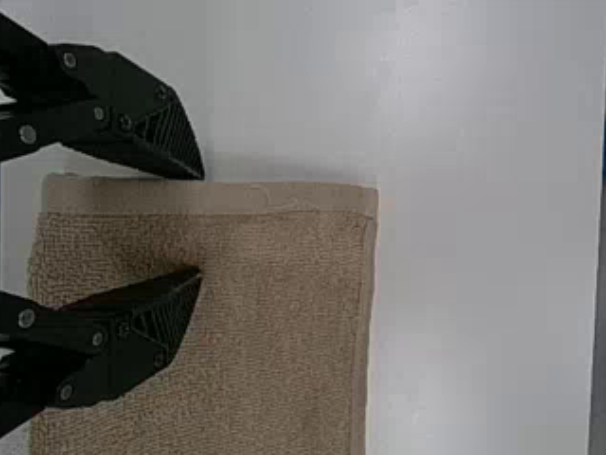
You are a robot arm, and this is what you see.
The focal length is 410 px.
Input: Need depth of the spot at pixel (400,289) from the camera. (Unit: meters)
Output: Roughly 0.260 meters.
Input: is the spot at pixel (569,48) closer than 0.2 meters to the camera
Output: No.
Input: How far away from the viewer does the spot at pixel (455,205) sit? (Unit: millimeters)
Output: Roughly 273 millimeters.
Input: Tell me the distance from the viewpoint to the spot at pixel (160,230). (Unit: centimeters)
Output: Roughly 19.5 centimeters.
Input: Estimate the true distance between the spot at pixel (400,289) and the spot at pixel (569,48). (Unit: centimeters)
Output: Roughly 24.1 centimeters.
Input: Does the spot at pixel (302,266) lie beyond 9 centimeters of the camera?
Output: Yes.
